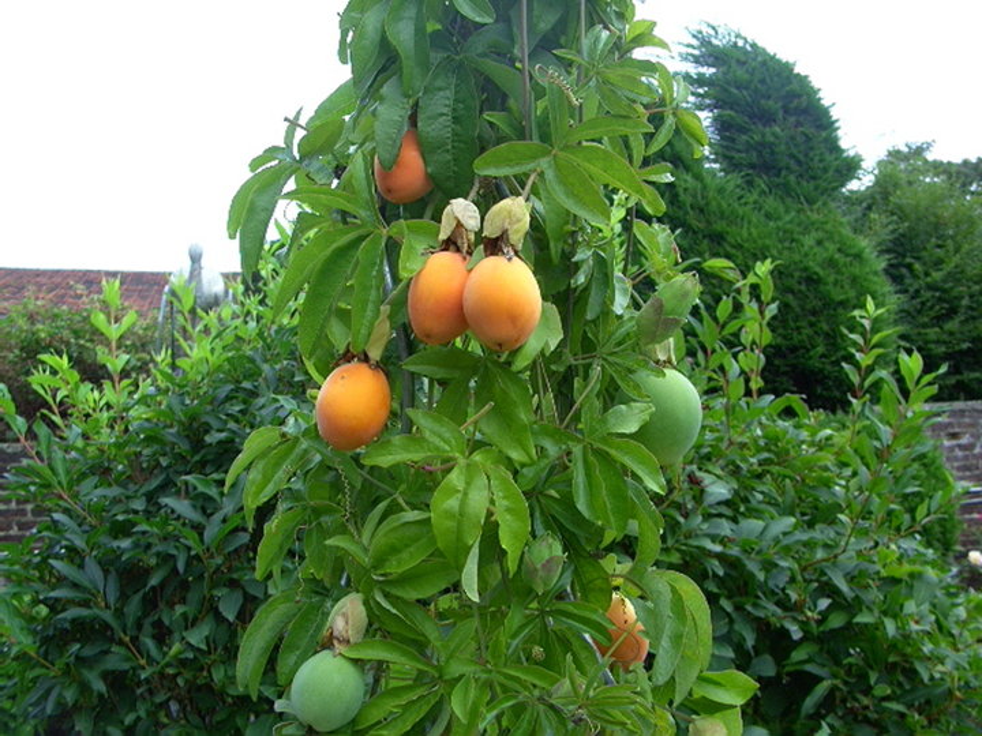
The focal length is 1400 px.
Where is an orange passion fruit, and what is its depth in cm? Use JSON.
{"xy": [502, 301], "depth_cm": 80.9}
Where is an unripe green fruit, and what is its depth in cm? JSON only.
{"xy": [670, 416], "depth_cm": 88.6}
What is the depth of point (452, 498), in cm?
82.0
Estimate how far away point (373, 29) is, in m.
0.855
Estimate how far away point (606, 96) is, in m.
0.882
